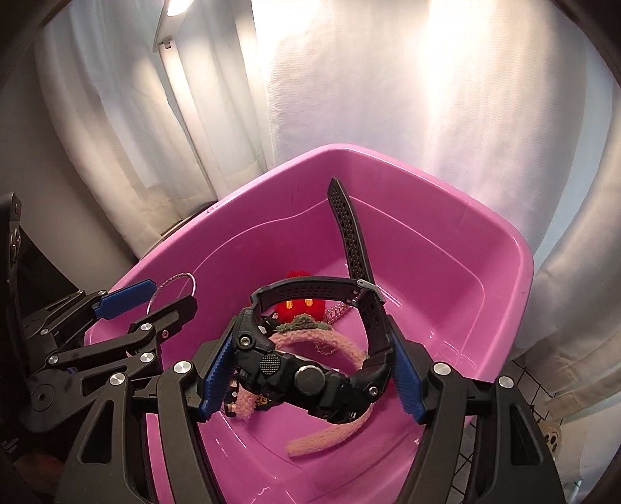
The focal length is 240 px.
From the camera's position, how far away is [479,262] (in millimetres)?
186

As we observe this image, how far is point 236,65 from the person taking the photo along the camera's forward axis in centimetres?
33.7

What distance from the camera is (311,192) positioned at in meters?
0.270

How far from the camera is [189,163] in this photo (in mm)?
400

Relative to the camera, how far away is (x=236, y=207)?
22.0 cm

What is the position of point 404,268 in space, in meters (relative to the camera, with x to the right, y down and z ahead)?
(0.116, 0.007, 0.284)

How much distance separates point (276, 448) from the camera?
22.8 cm

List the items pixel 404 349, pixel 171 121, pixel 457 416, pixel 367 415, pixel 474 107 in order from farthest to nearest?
pixel 171 121
pixel 367 415
pixel 474 107
pixel 404 349
pixel 457 416

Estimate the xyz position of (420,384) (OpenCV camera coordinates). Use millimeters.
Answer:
(37, 41, 67)

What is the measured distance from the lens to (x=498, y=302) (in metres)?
0.135

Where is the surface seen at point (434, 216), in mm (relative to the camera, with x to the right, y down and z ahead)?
(119, -45, 208)

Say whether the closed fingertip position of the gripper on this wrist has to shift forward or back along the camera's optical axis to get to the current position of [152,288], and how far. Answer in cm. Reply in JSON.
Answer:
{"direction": "forward", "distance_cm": 3.7}

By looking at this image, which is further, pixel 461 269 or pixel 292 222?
pixel 292 222

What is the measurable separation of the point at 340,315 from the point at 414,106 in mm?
282

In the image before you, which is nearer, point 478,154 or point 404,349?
point 404,349

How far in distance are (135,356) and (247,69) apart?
16.94 inches

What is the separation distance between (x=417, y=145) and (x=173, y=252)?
0.289 metres

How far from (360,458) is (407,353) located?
0.756ft

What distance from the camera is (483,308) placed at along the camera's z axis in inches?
6.43

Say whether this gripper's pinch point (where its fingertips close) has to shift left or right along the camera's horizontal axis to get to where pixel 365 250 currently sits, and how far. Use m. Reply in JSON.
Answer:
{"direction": "right", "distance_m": 0.027}

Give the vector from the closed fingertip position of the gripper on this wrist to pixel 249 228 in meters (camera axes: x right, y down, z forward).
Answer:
(-0.067, -0.072, 0.115)

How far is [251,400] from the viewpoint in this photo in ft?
0.761

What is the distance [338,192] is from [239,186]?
439 millimetres

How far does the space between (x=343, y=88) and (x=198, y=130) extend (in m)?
0.279

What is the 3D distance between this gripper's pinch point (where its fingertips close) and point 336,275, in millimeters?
237

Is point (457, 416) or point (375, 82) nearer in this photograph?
point (457, 416)

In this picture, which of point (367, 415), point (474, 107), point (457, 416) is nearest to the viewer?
point (457, 416)
